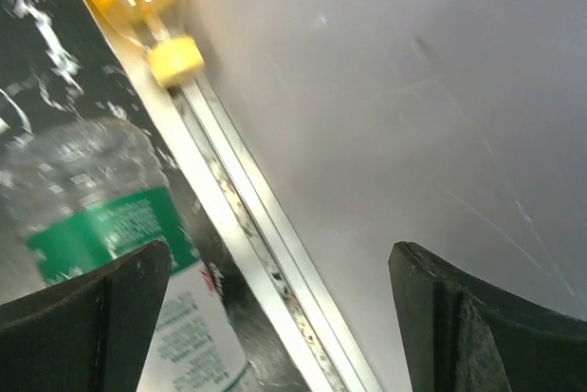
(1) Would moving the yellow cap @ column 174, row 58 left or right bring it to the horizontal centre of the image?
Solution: right
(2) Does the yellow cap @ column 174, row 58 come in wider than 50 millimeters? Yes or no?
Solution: No.
